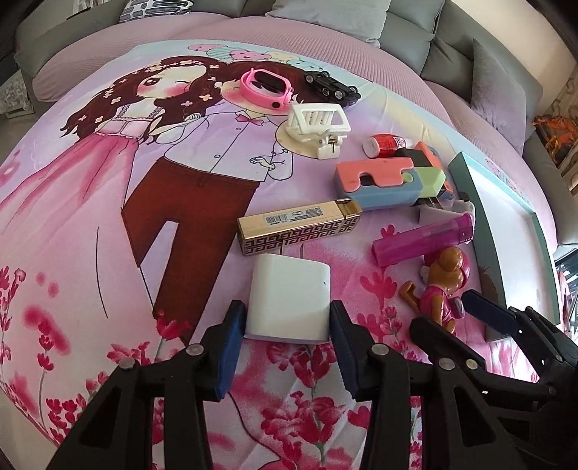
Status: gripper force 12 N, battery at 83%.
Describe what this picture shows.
A black gripper holds a white, rounded object over a surface printed with cartoon figures and pink flowers, with a harmonica, colourful clips, a small figurine and other small items around it and a grey sofa behind.
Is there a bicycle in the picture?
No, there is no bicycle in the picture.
Order the spot at (420, 93) and the spot at (265, 217) by distance to the camera: which is closest? Tell me briefly.
The spot at (265, 217) is nearer.
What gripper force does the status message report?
12 N
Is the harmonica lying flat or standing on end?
The harmonica is lying flat on the printed surface.
Work out how far the spot at (265, 217) is from the point located at (289, 297). Tell me briefly.
That's roughly 4.7 centimetres.
